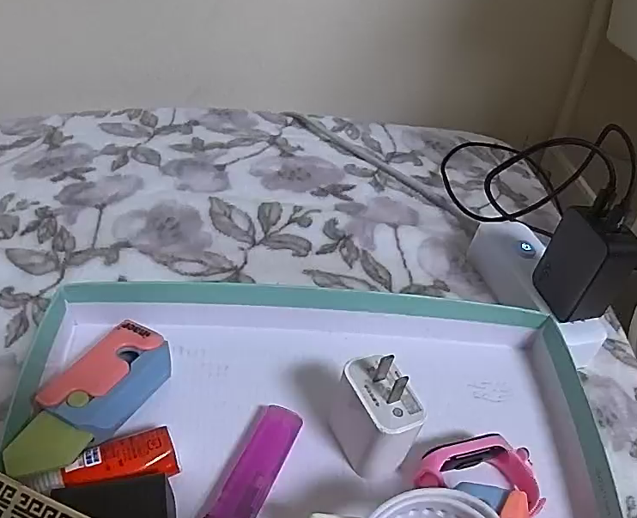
- Please determine how far apart the white plug adapter at [379, 412] and the teal-rimmed tray at [580, 429] are. [inches]
- about 5.2 inches
- What's the range from the camera to the teal-rimmed tray at [580, 429] in inches?
- about 10.3 inches
- If I'm looking through this camera, how far away is the black charger at [580, 271] in inches?
- about 11.4 inches
- Need depth of the pink watch at [476, 467] from the camera. [inches]
- about 9.9 inches
- What depth would a depth sensor at the camera report for the white plug adapter at [379, 412] in inches?
- about 8.6 inches
